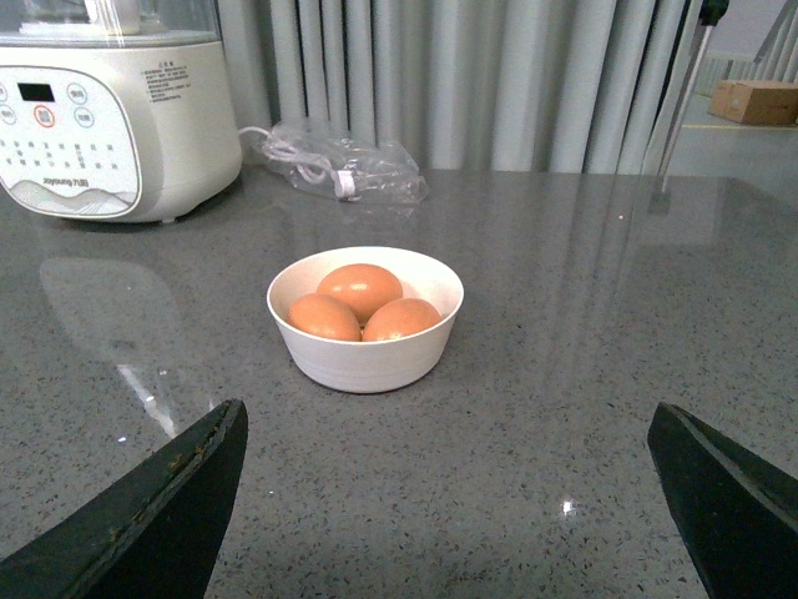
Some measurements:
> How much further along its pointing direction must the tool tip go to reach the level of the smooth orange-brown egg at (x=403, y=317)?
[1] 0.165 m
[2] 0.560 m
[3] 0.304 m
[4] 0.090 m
[1] 0.165 m
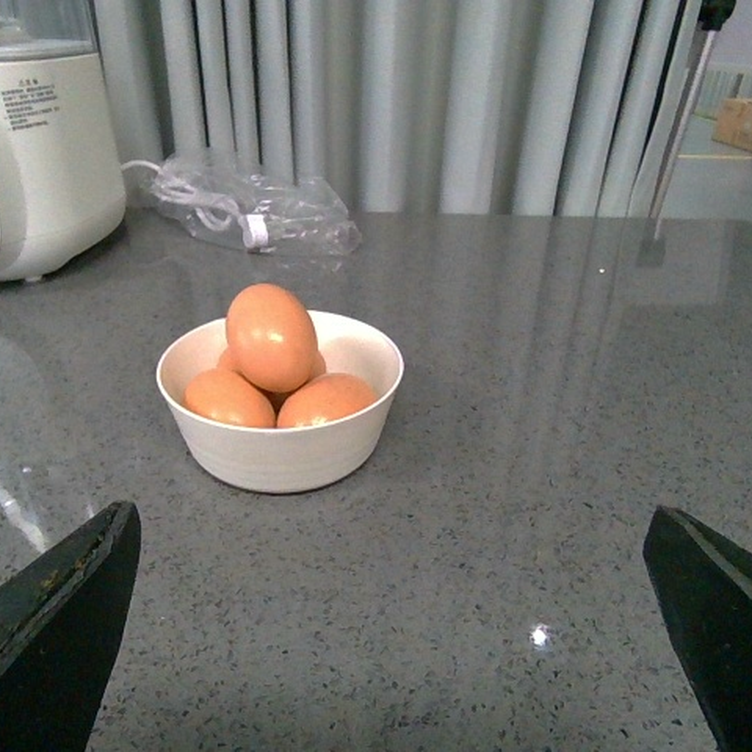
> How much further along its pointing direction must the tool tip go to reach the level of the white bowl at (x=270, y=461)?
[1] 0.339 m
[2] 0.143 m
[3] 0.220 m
[2] 0.143 m
